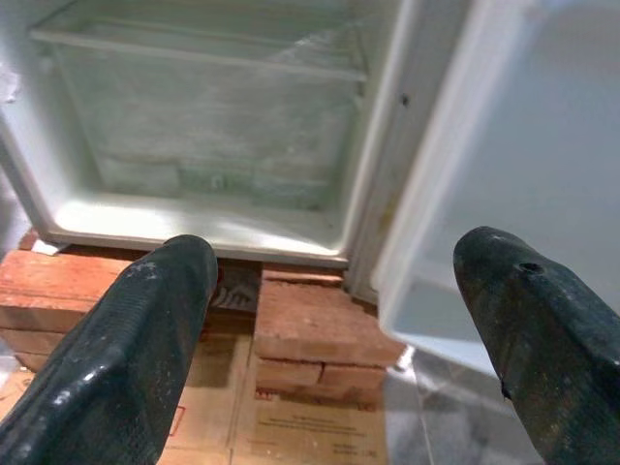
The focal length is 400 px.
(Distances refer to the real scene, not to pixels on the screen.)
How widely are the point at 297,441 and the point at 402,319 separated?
0.335 metres

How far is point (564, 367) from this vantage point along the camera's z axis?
0.063 meters

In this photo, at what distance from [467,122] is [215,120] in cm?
34.7

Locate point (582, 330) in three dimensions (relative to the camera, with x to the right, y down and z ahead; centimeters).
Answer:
(4.2, 1.5, 6.1)

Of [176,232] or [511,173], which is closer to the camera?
[511,173]

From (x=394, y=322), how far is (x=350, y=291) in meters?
0.148

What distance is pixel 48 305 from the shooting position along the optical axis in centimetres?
50.8

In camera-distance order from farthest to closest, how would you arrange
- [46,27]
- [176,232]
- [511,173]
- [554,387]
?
[176,232], [46,27], [511,173], [554,387]

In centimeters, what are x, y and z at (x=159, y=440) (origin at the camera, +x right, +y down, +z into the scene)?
(-2.8, 3.7, 7.1)

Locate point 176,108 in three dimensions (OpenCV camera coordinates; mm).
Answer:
(-174, -161, 503)

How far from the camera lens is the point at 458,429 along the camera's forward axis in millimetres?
657

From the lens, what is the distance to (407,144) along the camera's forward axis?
36.4 centimetres

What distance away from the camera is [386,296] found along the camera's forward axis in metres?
0.416

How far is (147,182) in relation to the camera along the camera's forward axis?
1.926ft

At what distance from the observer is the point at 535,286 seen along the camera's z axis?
0.071 m

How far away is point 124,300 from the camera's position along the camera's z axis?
0.214 feet

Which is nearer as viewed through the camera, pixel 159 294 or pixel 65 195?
pixel 159 294

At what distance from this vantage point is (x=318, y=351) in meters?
0.539

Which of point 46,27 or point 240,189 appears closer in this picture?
point 46,27

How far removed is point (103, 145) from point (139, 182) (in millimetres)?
71

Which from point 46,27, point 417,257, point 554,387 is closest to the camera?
point 554,387

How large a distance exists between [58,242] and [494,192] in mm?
567

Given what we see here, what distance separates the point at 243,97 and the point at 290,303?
0.280 m
